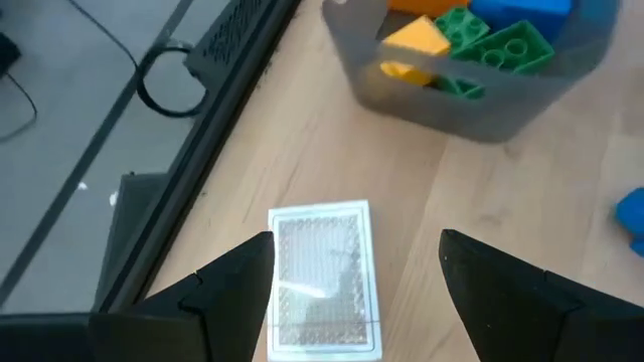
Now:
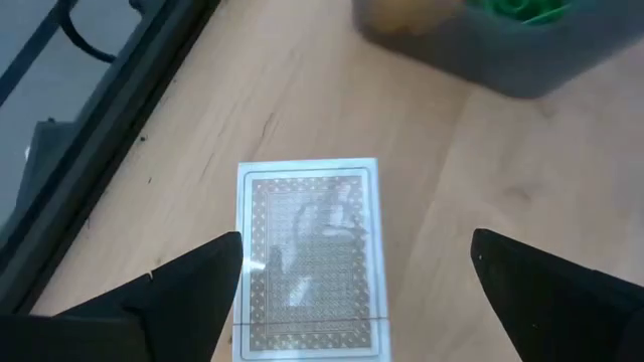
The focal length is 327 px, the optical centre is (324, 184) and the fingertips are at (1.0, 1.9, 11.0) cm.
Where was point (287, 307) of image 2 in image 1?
[304, 313]
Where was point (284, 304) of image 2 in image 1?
[302, 310]
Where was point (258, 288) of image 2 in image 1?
[284, 299]
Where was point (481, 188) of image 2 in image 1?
[459, 217]
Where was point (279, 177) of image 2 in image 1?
[297, 218]
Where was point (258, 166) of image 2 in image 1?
[282, 211]
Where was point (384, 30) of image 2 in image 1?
[375, 100]
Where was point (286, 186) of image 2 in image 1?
[302, 224]
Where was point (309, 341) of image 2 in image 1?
[321, 338]
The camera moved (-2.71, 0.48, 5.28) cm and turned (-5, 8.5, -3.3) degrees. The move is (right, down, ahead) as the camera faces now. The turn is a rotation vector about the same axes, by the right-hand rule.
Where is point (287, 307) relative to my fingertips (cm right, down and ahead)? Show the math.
Match in image 1: (304, 313)
Lens distortion: small
Corrected for the turn = (304, 313) rotated by (5, -8.5, 3.3) degrees = (249, 281)
Shift in x = 249 − 287 = -38 px
Pixels from centre = 249 − 324 = -75 px
Depth = (focal length × move right − pixels from centre × move ahead) ÷ shift = (327 × (-2.71) − (-75) × 5.28) ÷ (-38) = (-886.17 − (-396)) ÷ (-38) = -490.17 ÷ (-38) = 12.9 cm
Right of the camera = (x − centre x) × depth ÷ focal length = (287 − 324) × 12.9 ÷ 327 = -1.5 cm
Down from the camera = (y − centre y) × depth ÷ focal length = (307 − 184) × 12.9 ÷ 327 = 4.9 cm
From the fingertips = (right, down, depth) − fingertips = (-1.5, 4.9, 12.9) − (1.0, 1.9, 11.0) = (-2.5, 3.0, 1.9) cm
Is that point where the fingertips would close? no
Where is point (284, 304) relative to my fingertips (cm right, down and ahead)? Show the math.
Match in image 1: (302, 310)
Lens distortion: small
Corrected for the turn = (302, 310) rotated by (5, -8.5, 3.3) degrees = (247, 278)
Shift in x = 247 − 284 = -37 px
Pixels from centre = 247 − 324 = -77 px
Depth = (focal length × move right − pixels from centre × move ahead) ÷ shift = (327 × (-2.71) − (-77) × 5.28) ÷ (-37) = (-886.17 − (-406.56)) ÷ (-37) = -479.61 ÷ (-37) = 13.0 cm
Right of the camera = (x − centre x) × depth ÷ focal length = (284 − 324) × 13.0 ÷ 327 = -1.6 cm
Down from the camera = (y − centre y) × depth ÷ focal length = (304 − 184) × 13.0 ÷ 327 = 4.8 cm
From the fingertips = (right, down, depth) − fingertips = (-1.6, 4.8, 13.0) − (1.0, 1.9, 11.0) = (-2.6, 2.9, 2.0) cm
Is that point where the fingertips would close? no
